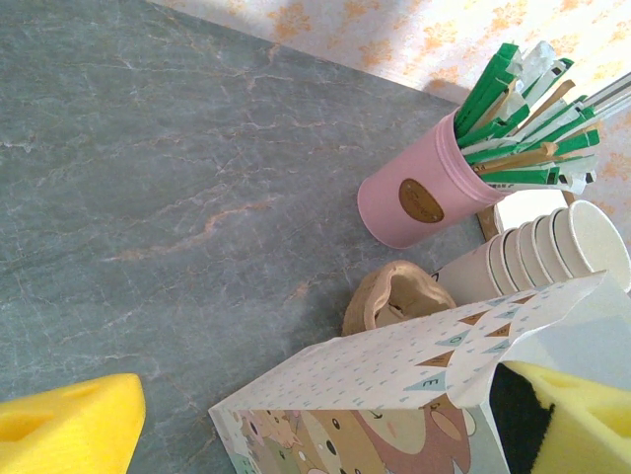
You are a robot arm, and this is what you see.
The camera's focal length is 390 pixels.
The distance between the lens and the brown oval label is 41.0 centimeters.
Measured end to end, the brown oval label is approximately 5.5 centimeters.
